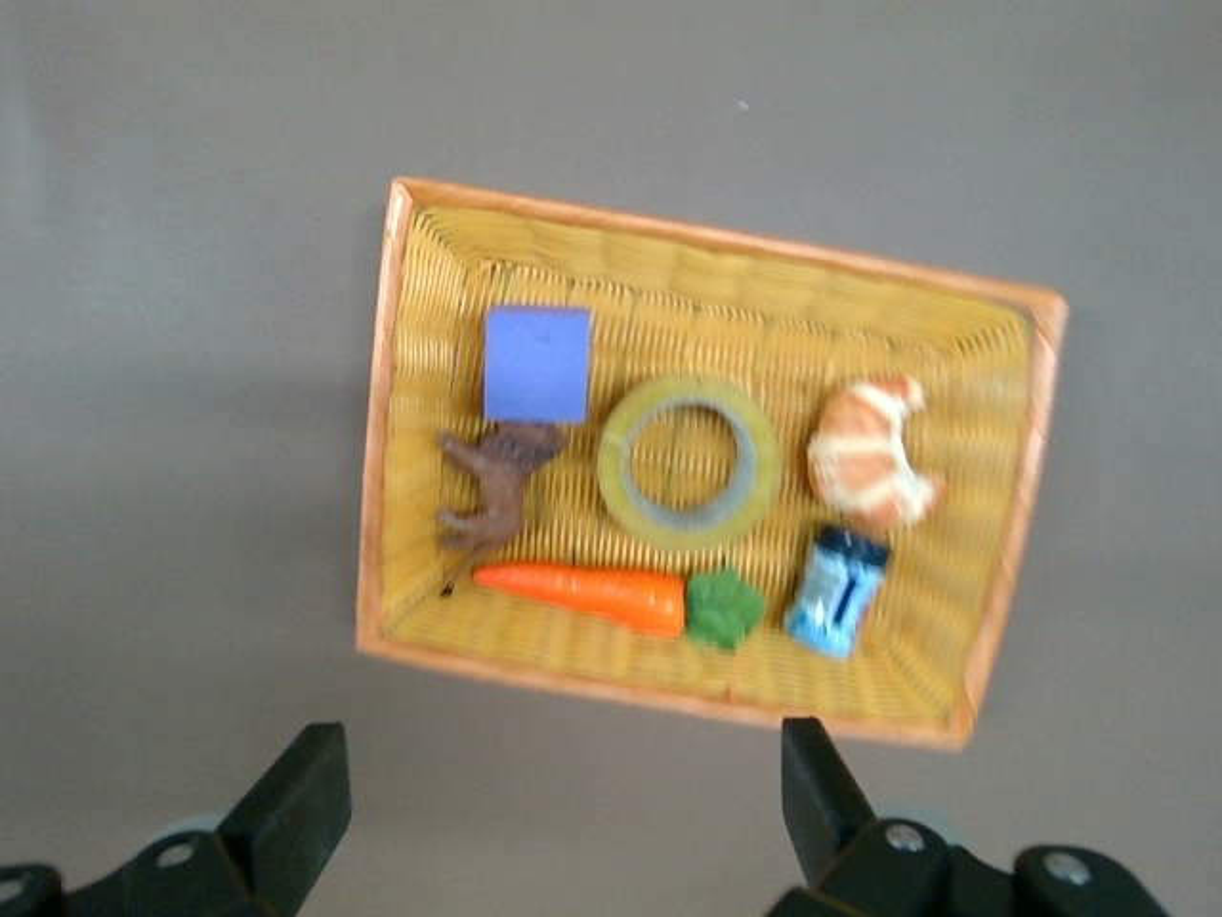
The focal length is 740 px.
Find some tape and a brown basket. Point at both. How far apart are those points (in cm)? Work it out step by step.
Tape: at (715, 524), depth: about 47.5 cm
Brown basket: at (787, 319), depth: about 47.3 cm
Difference in the image plane: about 13.9 cm
Depth difference = 47.5 - 47.3 = 0.2 cm
Total distance = sqrt(difference in the image plane^2 + depth difference^2) = sqrt(13.9^2 + 0.2^2) = 13.9 cm
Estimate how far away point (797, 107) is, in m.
0.456
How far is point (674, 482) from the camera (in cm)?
49.1
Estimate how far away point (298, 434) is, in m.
0.483
